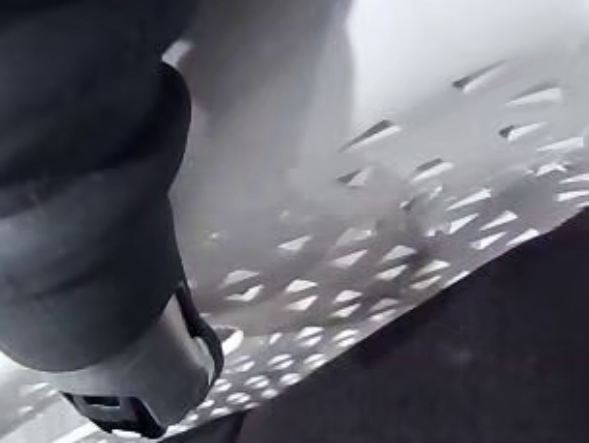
distance from camera to pixel 228,149, in inches?
3.4
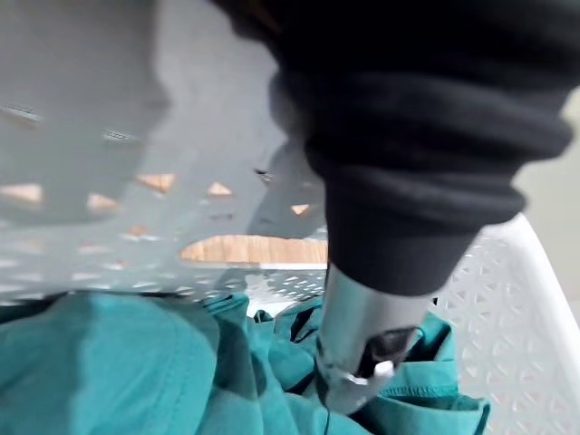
distance from camera to pixel 125,224, in inches?
2.7
